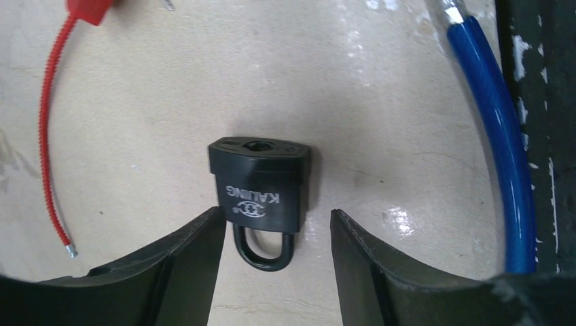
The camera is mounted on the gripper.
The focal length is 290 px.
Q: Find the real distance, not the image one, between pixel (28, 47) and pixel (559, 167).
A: Best guess: 13.7 inches.
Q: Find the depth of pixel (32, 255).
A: It's about 12.7 inches away.
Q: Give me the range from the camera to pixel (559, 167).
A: Pixel (559, 167) sits about 5.0 inches away.
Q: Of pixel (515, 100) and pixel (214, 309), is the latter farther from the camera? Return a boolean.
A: true
